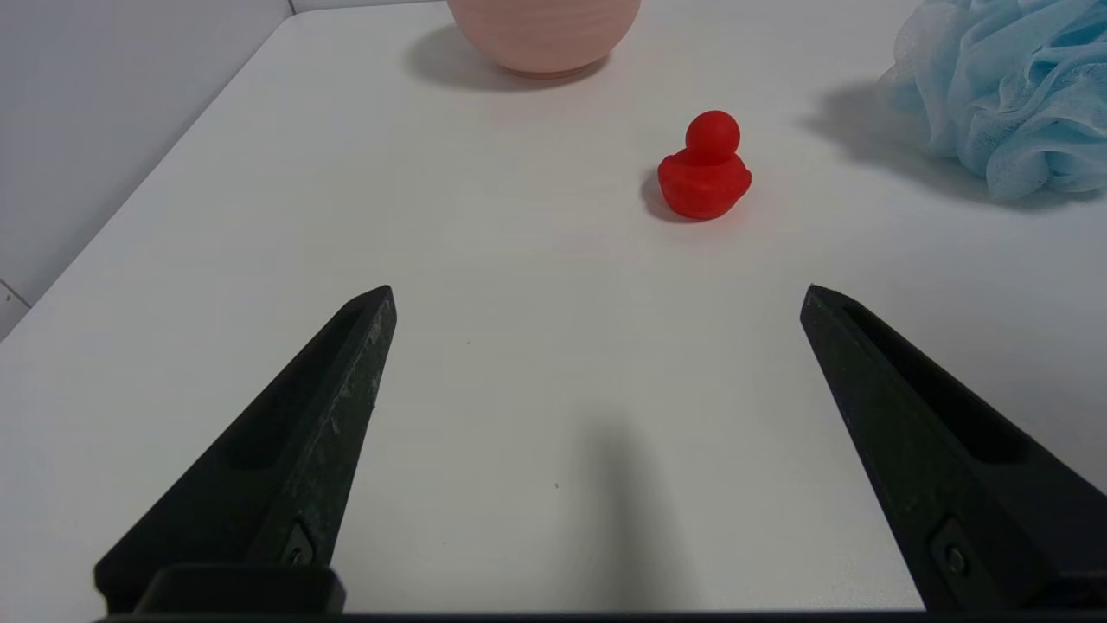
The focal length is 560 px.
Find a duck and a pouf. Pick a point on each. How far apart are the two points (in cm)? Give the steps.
Duck: at (705, 169), depth ≈ 26.0 cm
Pouf: at (1003, 86), depth ≈ 25.0 cm
Difference in the image plane ≈ 13.8 cm
Depth difference = 26.0 − 25.0 = 1.0 cm
Straight-line distance = √(difference in the image plane² + depth difference²) = √(13.8² + 1.0²) = 13.8 cm
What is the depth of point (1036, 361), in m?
0.201
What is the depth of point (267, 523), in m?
0.067
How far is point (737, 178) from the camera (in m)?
0.259
